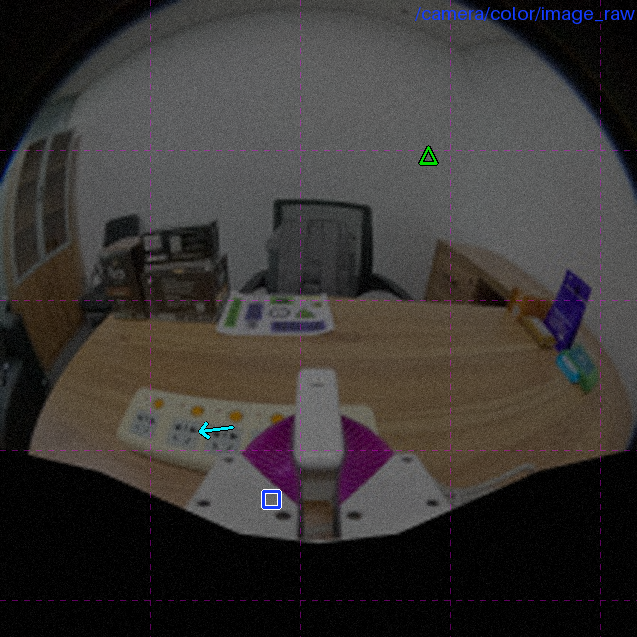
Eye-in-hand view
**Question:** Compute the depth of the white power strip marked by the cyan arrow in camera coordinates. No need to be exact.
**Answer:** Roughly 0.20 m.

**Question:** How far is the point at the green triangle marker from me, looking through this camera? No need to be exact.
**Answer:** Roughly 1.26 m.

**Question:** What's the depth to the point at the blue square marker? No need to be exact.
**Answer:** Roughly 0.07 m.

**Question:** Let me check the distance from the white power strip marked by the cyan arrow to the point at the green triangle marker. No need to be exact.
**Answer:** Roughly 1.79 m.

